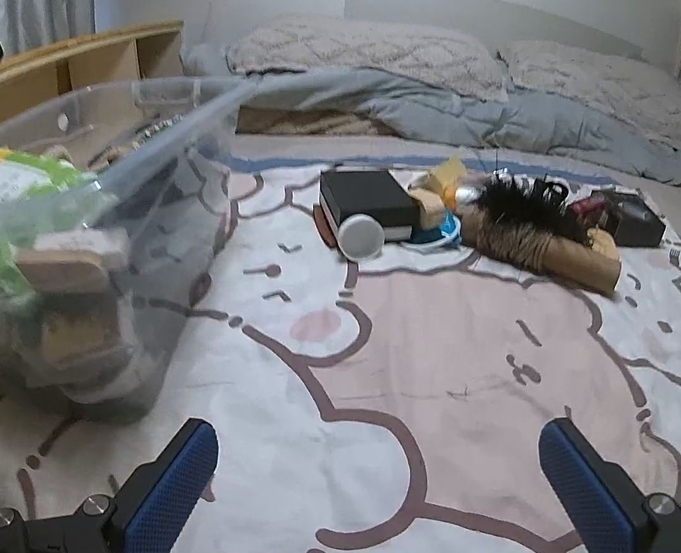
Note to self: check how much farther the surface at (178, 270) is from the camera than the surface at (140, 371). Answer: approximately 68mm
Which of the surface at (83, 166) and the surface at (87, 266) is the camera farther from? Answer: the surface at (83, 166)
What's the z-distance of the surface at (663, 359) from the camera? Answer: approximately 283mm
